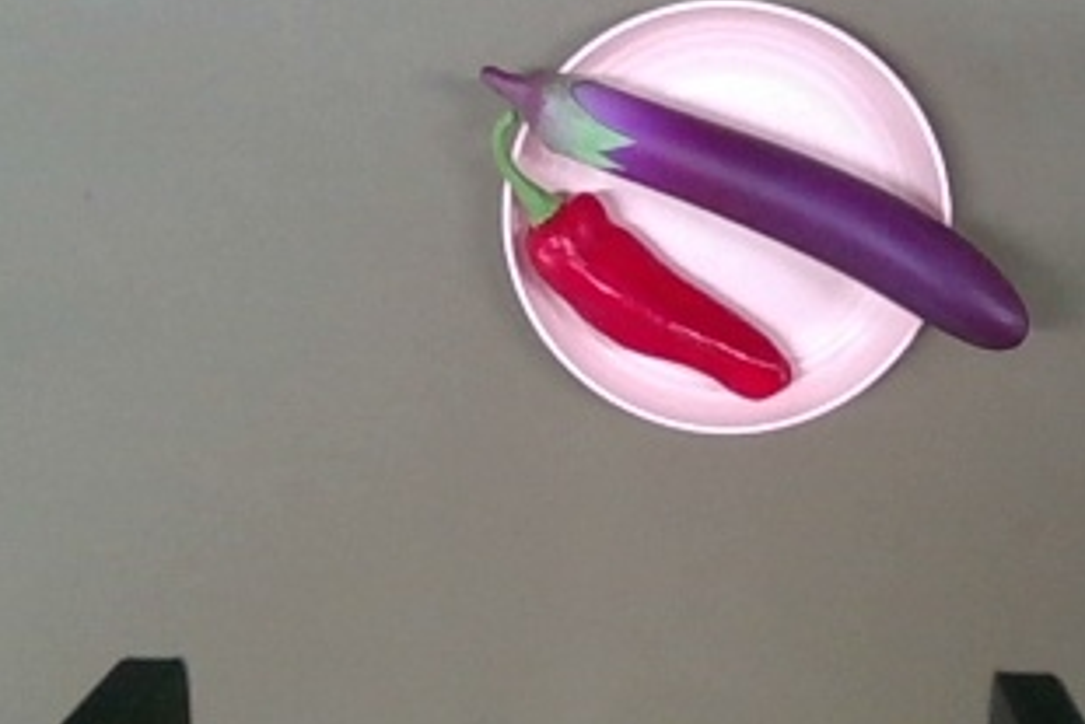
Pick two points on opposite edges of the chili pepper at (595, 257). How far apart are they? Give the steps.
Physical span ≈ 15.0 cm
Edge pixels: (504, 177), (754, 397)
Span in pixels = √((754 − 504)² + (397 − 177)²) = 333 px
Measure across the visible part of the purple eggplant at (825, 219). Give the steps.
Physical span ≈ 24.8 cm
Edge pixels: (494, 67), (1028, 313)
Span in pixels = √((1028 − 494)² + (313 − 67)²) = 588 px
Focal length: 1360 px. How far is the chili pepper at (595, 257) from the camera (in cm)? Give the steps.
Depth = focal length × physical span ÷ span in pixels = 1360 × 15.0 ÷ 333 = 61.3 cm
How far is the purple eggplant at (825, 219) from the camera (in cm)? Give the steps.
Depth = focal length × physical span ÷ span in pixels = 1360 × 24.8 ÷ 588 = 57.4 cm
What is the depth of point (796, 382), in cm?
63.2
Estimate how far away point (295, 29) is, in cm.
62.2
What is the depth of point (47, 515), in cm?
69.4
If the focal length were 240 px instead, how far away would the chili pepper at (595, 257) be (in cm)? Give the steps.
Depth = focal length × physical span ÷ span in pixels = 240 × 15.0 ÷ 333 = 10.8 cm
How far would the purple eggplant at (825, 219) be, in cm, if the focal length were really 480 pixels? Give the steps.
Depth = focal length × physical span ÷ span in pixels = 480 × 24.8 ÷ 588 = 20.2 cm
